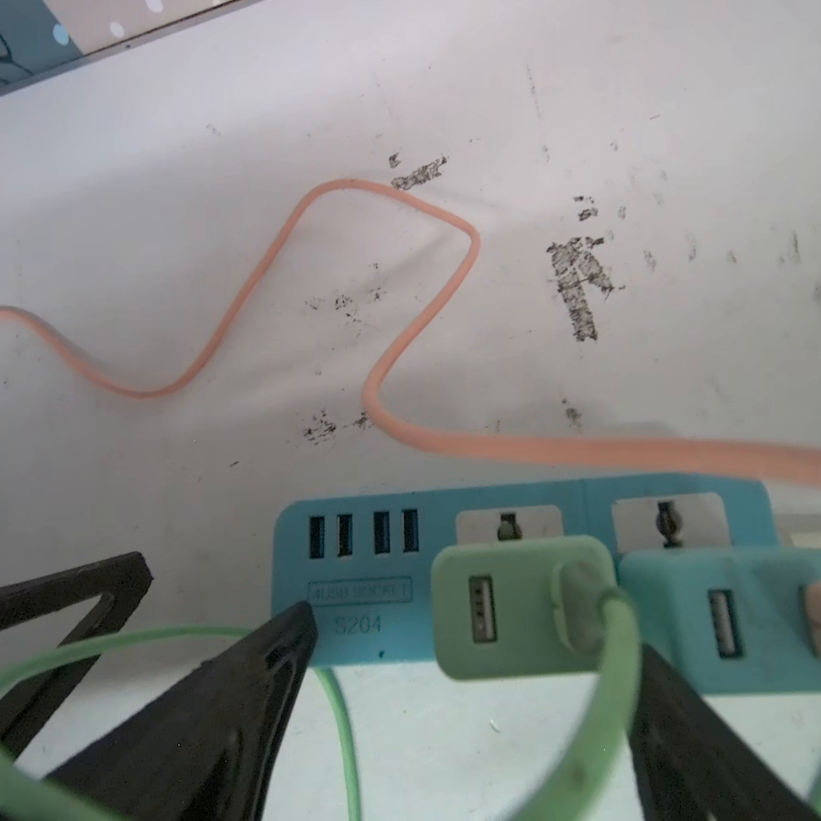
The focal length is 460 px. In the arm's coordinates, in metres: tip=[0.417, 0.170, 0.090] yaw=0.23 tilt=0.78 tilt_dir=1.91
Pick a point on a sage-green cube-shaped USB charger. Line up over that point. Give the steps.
Sage-green cube-shaped USB charger: pixel (494, 600)
Going straight down, the gripper lands at: (446, 666)
Error right in the picture ≈ 0.011 m
Error up in the picture ≈ 0.012 m
Picture right, in the arm's axes = (cos(yaw), sin(yaw)) = (cos(0.23), sin(0.23)) = (0.974, 0.228)
Picture up, in the arm's axes = (-sin(yaw), cos(yaw)) = (-0.228, 0.974)
Move = error right × picture right + error up × picture up = 0.011 × (0.974, 0.228) + 0.012 × (-0.228, 0.974) = (0.008, 0.014) m
Goal = tip + move = (0.417, 0.170) + (0.008, 0.014) = (0.425, 0.184) m
Length of the move = √(0.008² + 0.014²) = 0.016 m
Lined up before the move (within 0.02 m)? 0.016 < 0.02, so yes
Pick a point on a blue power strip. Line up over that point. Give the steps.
Blue power strip: pixel (357, 549)
Going straight down, the gripper lands at: (446, 666)
Error right in the picture ≈ -0.034 m
Error up in the picture ≈ 0.023 m
Picture right, in the arm's axes = (cos(yaw), sin(yaw)) = (cos(0.23), sin(0.23)) = (0.974, 0.228)
Picture up, in the arm's axes = (-sin(yaw), cos(yaw)) = (-0.228, 0.974)
Move = error right × picture right + error up × picture up = -0.034 × (0.974, 0.228) + 0.023 × (-0.228, 0.974) = (-0.038, 0.015) m
Goal = tip + move = (0.417, 0.170) + (-0.038, 0.015) = (0.379, 0.185) m
Length of the move = √((-0.038)² + 0.015²) = 0.041 m
Lined up before the move (within 0.02 m)? 0.041 ≥ 0.02, so no
